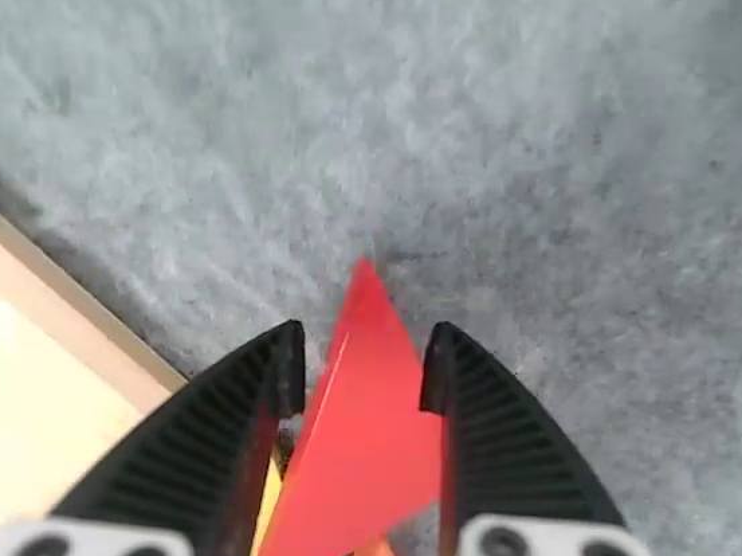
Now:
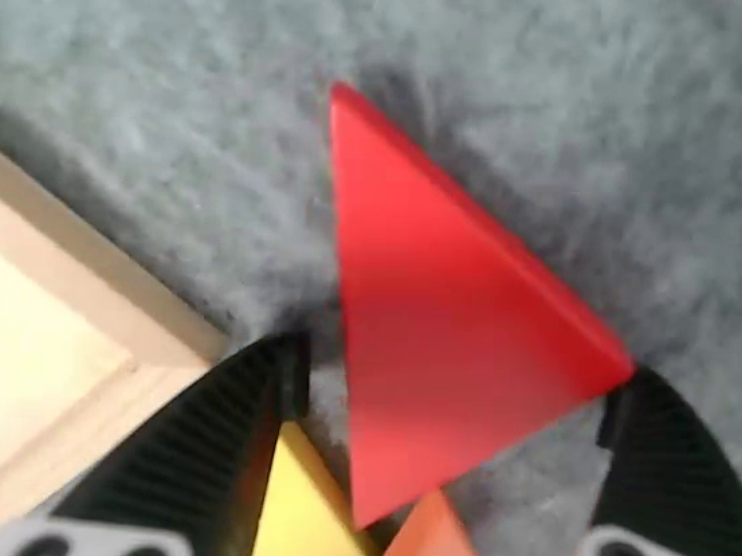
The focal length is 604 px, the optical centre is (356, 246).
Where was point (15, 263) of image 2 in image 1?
[78, 358]
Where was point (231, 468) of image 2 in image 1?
on the gripper
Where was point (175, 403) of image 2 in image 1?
on the gripper
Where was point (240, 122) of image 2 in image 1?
[249, 260]
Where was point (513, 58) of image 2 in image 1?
[423, 224]
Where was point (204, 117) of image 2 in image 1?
[224, 256]
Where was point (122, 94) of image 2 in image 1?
[169, 241]
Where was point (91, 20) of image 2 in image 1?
[156, 195]
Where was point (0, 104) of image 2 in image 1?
[78, 245]
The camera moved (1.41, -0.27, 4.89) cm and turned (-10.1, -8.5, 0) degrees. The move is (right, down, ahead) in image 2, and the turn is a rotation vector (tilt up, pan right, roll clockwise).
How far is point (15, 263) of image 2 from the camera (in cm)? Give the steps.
In image 1: (78, 358)
Lens distortion: small
With the camera's turn undone = (78, 358) rotated by (10.1, 8.5, 0) degrees = (184, 247)
Shift in x = 184 - 15 = 169 px
Pixels from centre = 184 - 356 = -172 px
Depth = (focal length * move right - pixels from centre * move ahead) / shift = (604 * 1.41 - (-172) * 4.89) / 169 = (851.64 - (-841.08)) / 169 = 1692.72 / 169 = 10.0 cm
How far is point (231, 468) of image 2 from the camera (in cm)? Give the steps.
In image 1: it moves with the camera, so can't triangulate
Depth by eye ≈ 8.8 cm
